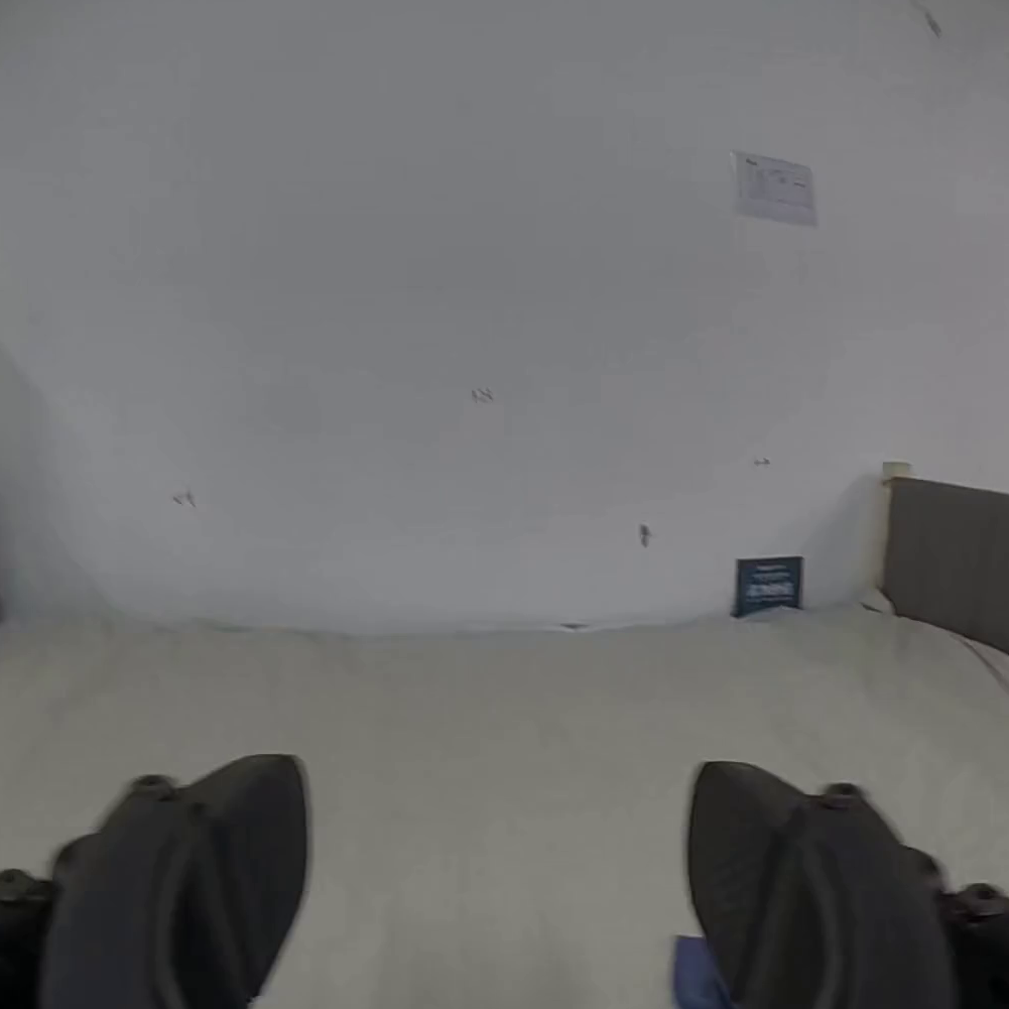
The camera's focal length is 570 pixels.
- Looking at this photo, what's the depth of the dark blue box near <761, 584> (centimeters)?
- 120.5 centimetres
